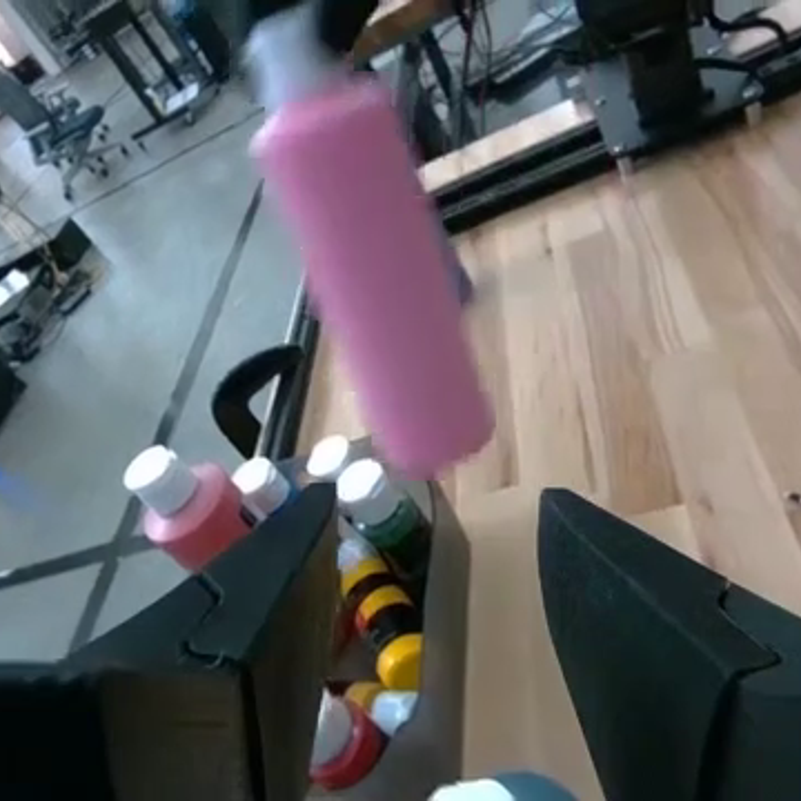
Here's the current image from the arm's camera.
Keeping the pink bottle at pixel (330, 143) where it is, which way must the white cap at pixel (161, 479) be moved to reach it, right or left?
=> Right.
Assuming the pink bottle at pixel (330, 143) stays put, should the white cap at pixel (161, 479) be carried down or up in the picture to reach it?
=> Up.
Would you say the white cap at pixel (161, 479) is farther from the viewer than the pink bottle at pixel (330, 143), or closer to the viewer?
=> Farther.
